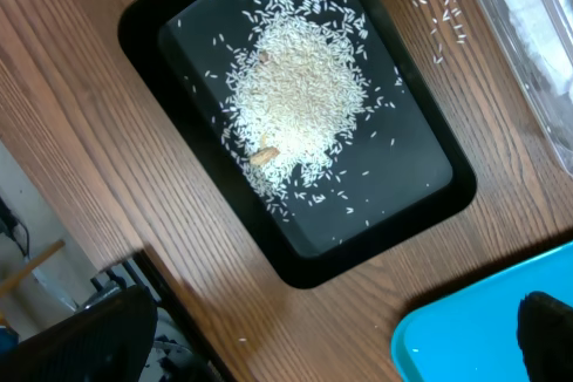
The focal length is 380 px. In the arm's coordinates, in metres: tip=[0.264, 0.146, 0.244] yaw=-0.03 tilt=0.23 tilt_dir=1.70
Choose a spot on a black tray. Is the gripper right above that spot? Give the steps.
Black tray: at (416, 189)
Where the gripper would land: (349, 147)
Gap right in the image ≈ 0.061 m
Gap up in the image ≈ -0.037 m
Image right, in the arm's axes = (cos(yaw), sin(yaw)) = (cos(-0.03), sin(-0.03)) = (1.000, -0.030)
Image up, in the arm's axes = (-sin(yaw), cos(yaw)) = (0.030, 1.000)
Move = gap right × image right + gap up × image up = 0.061 × (1.000, -0.030) + (-0.037) × (0.030, 1.000) = (0.060, -0.039) m
Goal = tip + move = (0.264, 0.146) + (0.060, -0.039) = (0.324, 0.107) m
Distance to move = √(0.060² + (-0.039)²) = 0.072 m
Lined up (within 0.02 m)? 0.072 ≥ 0.02, so no
